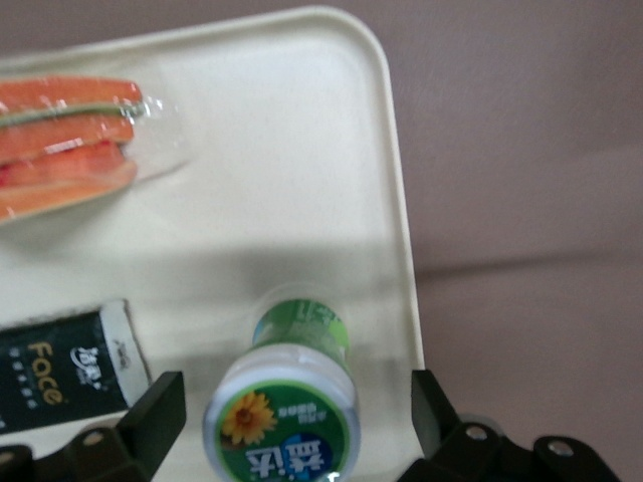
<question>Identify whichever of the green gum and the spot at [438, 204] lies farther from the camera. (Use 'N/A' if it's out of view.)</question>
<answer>the spot at [438, 204]</answer>
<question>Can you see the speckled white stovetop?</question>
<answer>no</answer>
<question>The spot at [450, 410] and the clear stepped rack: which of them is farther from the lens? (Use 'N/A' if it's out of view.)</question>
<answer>N/A</answer>
